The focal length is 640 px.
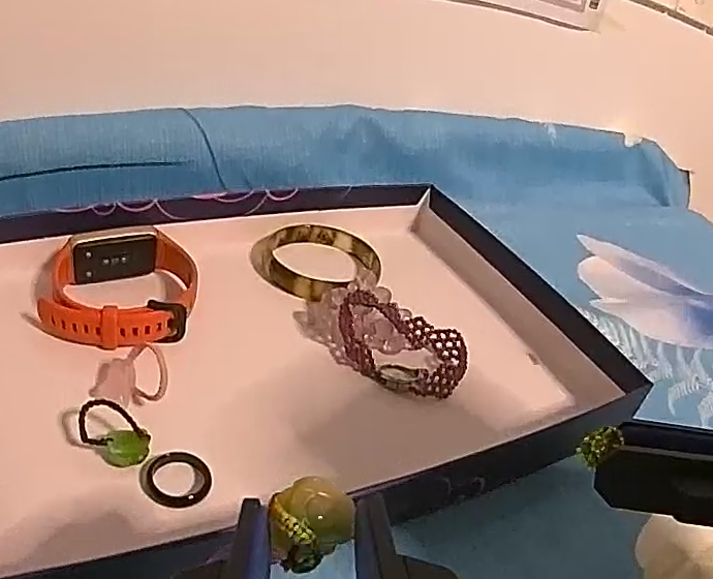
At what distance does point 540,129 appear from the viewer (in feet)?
1.724

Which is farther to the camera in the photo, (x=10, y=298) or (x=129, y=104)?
(x=129, y=104)

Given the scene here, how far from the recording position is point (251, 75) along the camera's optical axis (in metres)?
0.391

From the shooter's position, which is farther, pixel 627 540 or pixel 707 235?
pixel 707 235

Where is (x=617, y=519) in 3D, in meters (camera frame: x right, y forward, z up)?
(0.108, 0.232, -0.091)

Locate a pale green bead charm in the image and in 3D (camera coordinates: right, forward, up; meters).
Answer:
[315, 511], at (-0.008, 0.119, -0.043)

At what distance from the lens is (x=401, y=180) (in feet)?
1.494

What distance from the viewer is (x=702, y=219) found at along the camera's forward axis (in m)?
0.574

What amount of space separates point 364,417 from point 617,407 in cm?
10.7

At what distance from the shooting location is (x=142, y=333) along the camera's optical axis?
0.248 metres

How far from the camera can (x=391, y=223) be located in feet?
1.251

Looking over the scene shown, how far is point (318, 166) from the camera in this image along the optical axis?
1.371 ft

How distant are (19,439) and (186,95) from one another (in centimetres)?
24.9

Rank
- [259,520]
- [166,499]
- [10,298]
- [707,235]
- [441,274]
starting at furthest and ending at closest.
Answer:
[707,235] → [441,274] → [10,298] → [166,499] → [259,520]

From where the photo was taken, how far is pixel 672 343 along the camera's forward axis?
35.9 centimetres

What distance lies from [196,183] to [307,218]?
7.9 cm

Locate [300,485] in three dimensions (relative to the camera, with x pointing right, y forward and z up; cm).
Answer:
(-1.1, 12.3, -3.9)

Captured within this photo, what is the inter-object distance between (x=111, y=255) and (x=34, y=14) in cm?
15.6
